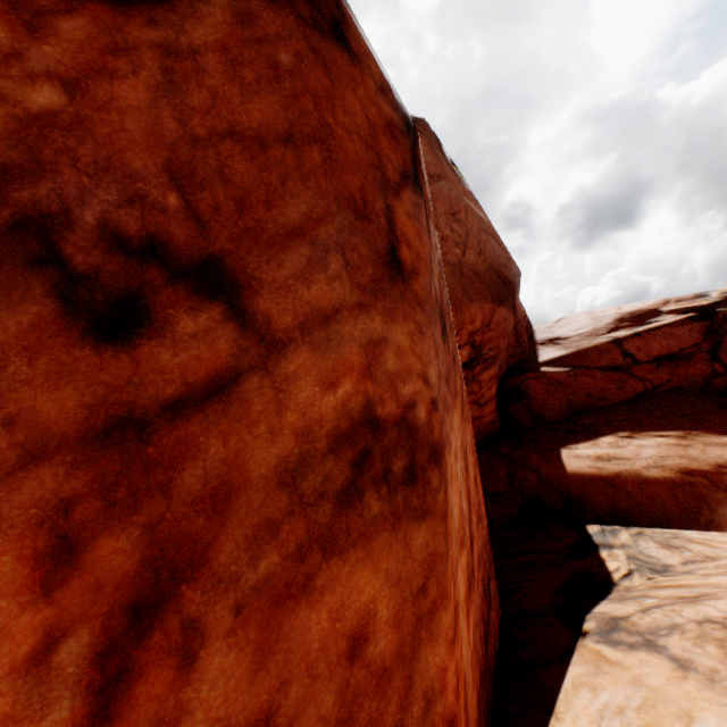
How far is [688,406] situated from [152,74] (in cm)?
1393

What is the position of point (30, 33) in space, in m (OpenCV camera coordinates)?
(-1.14, -1.13, 1.24)

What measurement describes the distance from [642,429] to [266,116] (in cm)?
1216

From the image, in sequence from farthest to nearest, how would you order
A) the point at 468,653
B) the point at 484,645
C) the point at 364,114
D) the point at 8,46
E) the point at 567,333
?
1. the point at 567,333
2. the point at 484,645
3. the point at 468,653
4. the point at 364,114
5. the point at 8,46

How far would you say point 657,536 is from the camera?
22.6 feet

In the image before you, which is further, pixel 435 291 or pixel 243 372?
pixel 435 291

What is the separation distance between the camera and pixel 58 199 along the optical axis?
1196 millimetres

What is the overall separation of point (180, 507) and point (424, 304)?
174 cm

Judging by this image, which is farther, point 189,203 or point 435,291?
point 435,291

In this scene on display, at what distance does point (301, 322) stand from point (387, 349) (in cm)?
54

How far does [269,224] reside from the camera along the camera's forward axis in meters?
1.55

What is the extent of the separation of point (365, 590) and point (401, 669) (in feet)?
1.36

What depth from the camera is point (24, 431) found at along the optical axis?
108cm

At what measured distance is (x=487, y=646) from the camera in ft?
13.0

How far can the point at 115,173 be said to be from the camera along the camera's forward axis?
1287 millimetres

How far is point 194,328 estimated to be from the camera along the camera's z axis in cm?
135

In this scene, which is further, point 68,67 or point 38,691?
point 68,67

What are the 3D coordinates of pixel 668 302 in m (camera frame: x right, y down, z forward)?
(11.64, -2.32, 13.88)

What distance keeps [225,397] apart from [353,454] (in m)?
0.60

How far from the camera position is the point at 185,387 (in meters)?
1.31

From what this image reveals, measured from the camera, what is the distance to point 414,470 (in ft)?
6.35

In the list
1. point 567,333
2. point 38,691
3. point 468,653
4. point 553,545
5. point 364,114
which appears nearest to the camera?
point 38,691

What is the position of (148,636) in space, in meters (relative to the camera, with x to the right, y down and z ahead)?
(-0.69, 0.87, 1.16)
